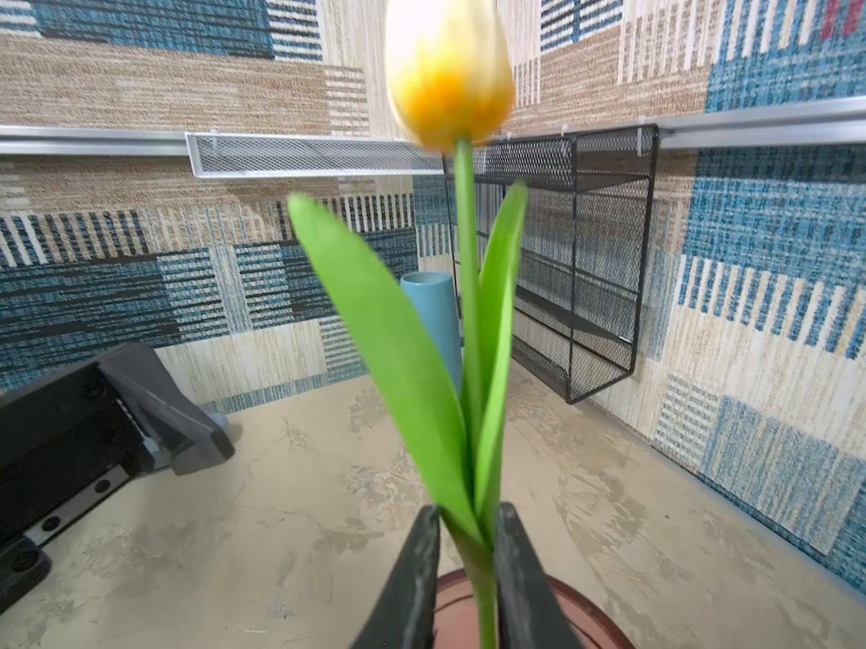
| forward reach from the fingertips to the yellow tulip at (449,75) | 3.5 cm. |
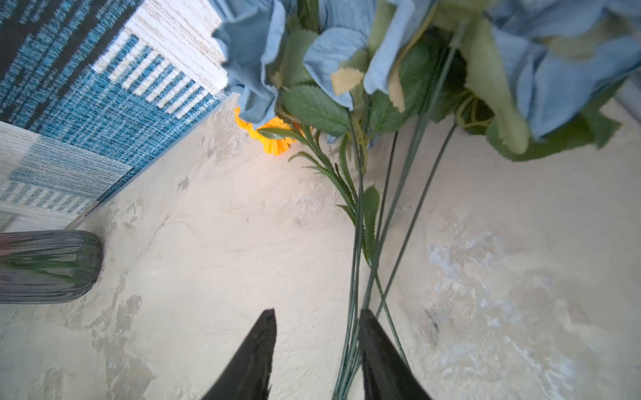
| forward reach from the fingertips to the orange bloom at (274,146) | 16.1 cm. |
